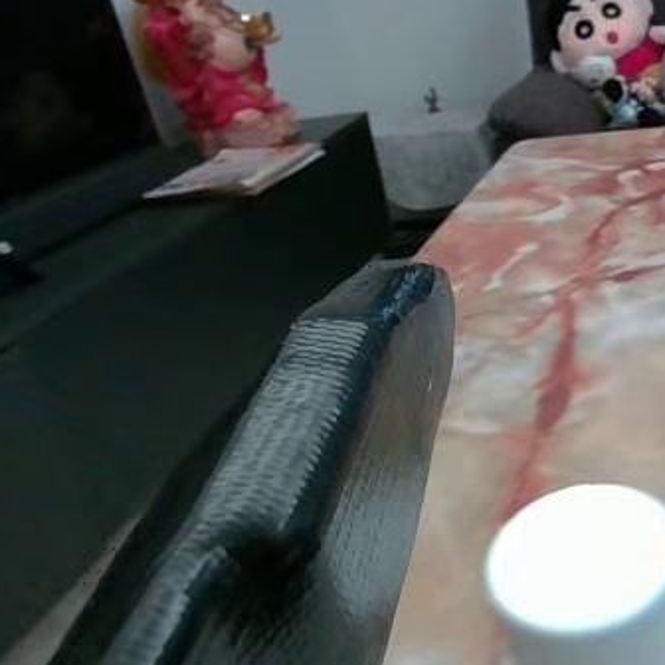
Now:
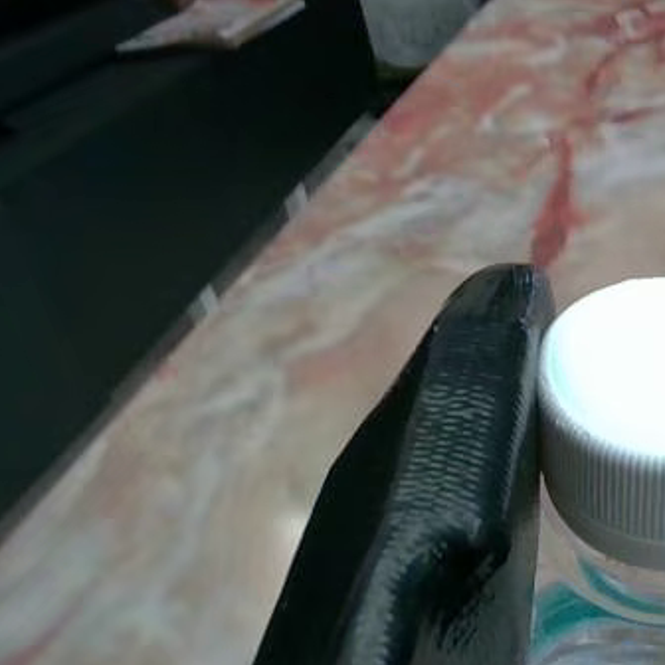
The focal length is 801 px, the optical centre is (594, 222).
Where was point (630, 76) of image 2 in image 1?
[630, 235]
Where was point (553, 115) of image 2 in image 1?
[558, 274]
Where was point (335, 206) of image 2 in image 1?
hidden
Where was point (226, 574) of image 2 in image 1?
out of view
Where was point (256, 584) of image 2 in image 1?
out of view
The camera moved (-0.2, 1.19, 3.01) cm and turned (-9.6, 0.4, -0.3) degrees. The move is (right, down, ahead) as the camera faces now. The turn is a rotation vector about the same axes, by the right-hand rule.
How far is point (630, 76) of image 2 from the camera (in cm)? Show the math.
Match in image 1: (630, 235)
Lens distortion: small
Without the rotation = (630, 235) rotated by (9.6, -0.4, 0.3) degrees = (625, 100)
Parallax in y = 100 − 76 = 24 px
Pixels from centre = 100 − 222 = -122 px
Depth = (focal length × move down − pixels from centre × move ahead) / parallax = (801 × 1.19 − (-122) × 3.01) / 24 = (953.19 − (-367.22)) / 24 = 1320.41 / 24 = 55.0 cm
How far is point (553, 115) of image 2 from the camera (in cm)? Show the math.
Match in image 1: (558, 274)
Lens distortion: small
Without the rotation = (558, 274) rotated by (9.6, -0.4, 0.3) degrees = (552, 139)
Parallax in y = 139 − 115 = 24 px
Pixels from centre = 139 − 222 = -83 px
Depth = (focal length × move down − pixels from centre × move ahead) / parallax = (801 × 1.19 − (-83) × 3.01) / 24 = (953.19 − (-249.83)) / 24 = 1203.02 / 24 = 50.1 cm
